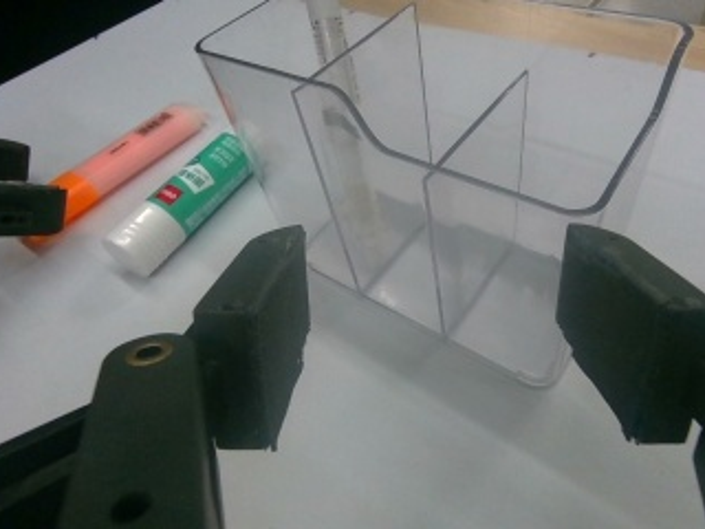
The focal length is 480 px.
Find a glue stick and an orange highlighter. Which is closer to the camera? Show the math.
Glue stick: at (194, 192), depth ≈ 23.2 cm
Orange highlighter: at (104, 170), depth ≈ 26.5 cm
Comparison: 23.2 < 26.5
Closer: glue stick
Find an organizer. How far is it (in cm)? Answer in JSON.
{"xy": [454, 120], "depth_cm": 18.3}
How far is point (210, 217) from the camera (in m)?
0.25
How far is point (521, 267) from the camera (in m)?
0.12
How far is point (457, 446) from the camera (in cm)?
16.0
